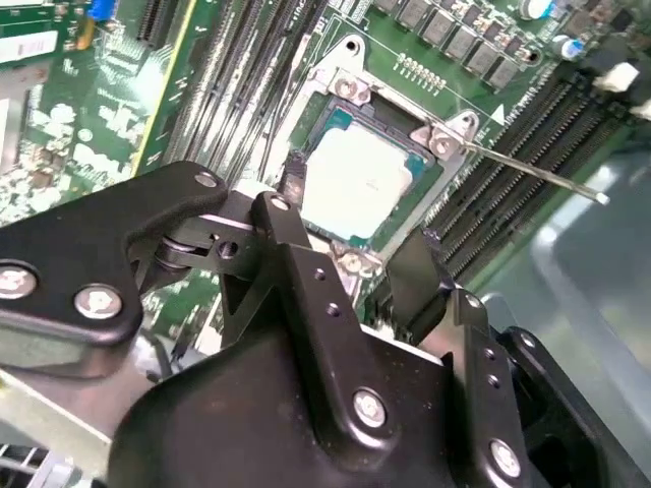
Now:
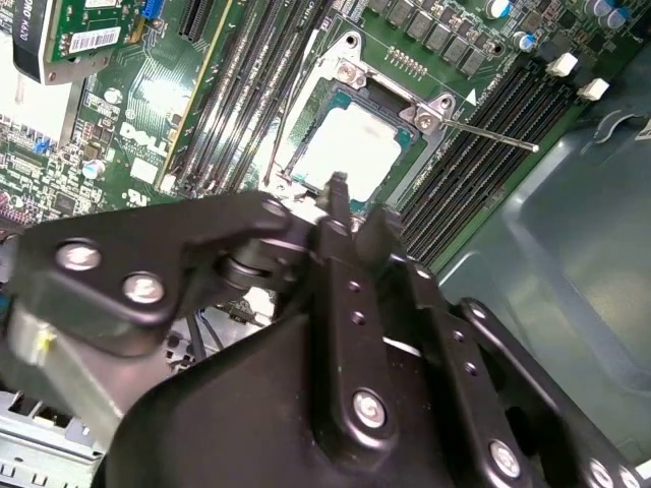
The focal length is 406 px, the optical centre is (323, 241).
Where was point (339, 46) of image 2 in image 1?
[337, 53]
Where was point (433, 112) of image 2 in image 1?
[452, 133]
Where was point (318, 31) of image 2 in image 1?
[311, 34]
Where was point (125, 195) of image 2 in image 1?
hidden
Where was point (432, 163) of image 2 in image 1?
[449, 192]
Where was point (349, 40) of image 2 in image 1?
[349, 45]
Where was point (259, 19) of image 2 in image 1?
[238, 20]
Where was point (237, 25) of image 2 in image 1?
[209, 28]
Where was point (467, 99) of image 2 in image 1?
[493, 117]
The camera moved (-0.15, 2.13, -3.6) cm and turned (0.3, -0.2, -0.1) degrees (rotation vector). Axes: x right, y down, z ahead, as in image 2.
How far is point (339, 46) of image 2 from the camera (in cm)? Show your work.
In image 1: (337, 53)
Lens distortion: small
Without the rotation = (337, 53) rotated by (-0.3, 0.2, 0.1) degrees = (339, 56)
Shift in y = 56 - 46 = 10 px
Pixels from centre = 56 - 241 = -185 px
Depth = (focal length * move down - pixels from centre * move ahead) / shift = (406 * 2.13 - (-185) * (-3.6)) / 10 = (864.78 - 666) / 10 = 198.78 / 10 = 19.9 cm
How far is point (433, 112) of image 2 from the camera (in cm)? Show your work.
In image 1: (452, 133)
Lens distortion: small
Without the rotation = (452, 133) rotated by (-0.3, 0.2, 0.1) degrees = (454, 135)
Shift in y = 135 - 112 = 23 px
Pixels from centre = 135 - 241 = -106 px
Depth = (focal length * move down - pixels from centre * move ahead) / shift = (406 * 2.13 - (-106) * (-3.6)) / 23 = (864.78 - 381.6) / 23 = 483.18 / 23 = 21.0 cm
